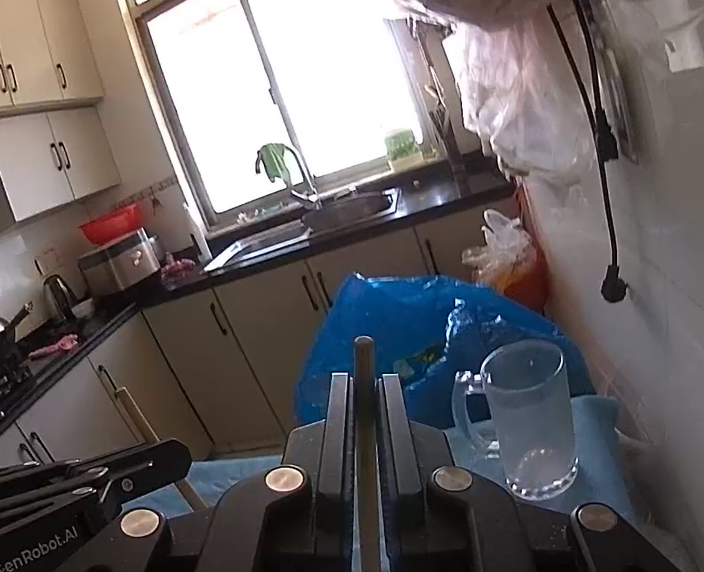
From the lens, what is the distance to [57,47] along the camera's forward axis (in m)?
1.60

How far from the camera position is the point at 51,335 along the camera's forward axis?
1.57m

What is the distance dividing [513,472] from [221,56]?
2097mm

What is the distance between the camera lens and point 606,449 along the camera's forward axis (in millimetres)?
435

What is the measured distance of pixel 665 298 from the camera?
1.423 feet

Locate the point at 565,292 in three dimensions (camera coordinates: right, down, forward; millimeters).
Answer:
(496, 17, 997)

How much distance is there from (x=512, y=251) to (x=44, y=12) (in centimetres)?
220.8

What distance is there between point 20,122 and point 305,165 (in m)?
1.27

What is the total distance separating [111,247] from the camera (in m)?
1.58

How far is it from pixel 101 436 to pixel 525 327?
52.36 inches

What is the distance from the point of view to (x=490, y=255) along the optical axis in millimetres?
1203

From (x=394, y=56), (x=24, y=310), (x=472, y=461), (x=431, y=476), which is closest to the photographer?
(x=431, y=476)

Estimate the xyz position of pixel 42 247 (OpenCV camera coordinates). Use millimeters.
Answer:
(-1457, -166, 1828)

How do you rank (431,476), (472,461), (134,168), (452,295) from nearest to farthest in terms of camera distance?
(431,476) < (472,461) < (452,295) < (134,168)

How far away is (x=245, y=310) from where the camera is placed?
1.62 meters

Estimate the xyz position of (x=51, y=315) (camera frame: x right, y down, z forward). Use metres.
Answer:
(-1.347, 0.145, 1.766)

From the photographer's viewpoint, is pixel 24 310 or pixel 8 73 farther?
pixel 8 73

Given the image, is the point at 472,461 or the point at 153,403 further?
the point at 153,403

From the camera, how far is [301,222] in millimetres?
1880

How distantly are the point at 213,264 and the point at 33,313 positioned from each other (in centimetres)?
89.5

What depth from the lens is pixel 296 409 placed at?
78.9 cm

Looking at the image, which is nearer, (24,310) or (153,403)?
(24,310)

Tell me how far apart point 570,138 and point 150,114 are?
200.3cm
